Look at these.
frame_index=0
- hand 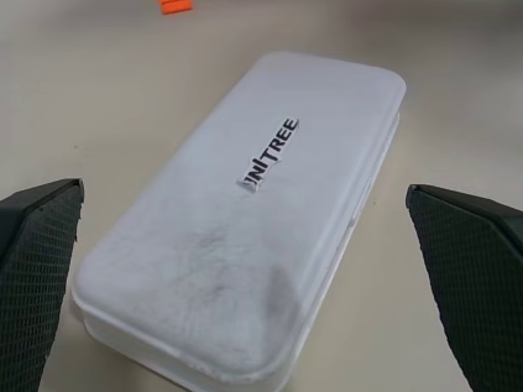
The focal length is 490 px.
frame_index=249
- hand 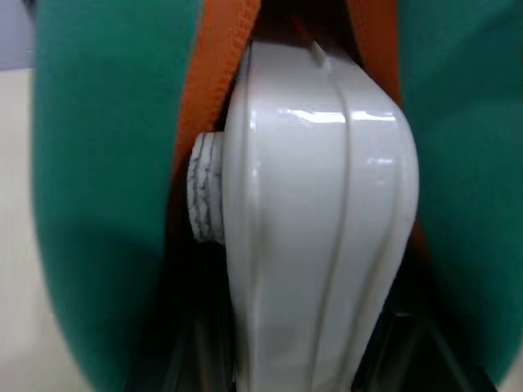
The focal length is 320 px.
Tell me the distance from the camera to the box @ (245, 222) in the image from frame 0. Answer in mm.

Around 154 millimeters

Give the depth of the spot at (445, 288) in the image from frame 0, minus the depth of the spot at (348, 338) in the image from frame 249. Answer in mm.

32 millimeters

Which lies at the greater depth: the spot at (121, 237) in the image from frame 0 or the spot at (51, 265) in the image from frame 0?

The spot at (121, 237) in the image from frame 0

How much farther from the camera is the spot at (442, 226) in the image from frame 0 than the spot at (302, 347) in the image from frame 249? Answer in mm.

33 millimeters

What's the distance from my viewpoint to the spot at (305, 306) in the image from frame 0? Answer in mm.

Around 136 millimeters

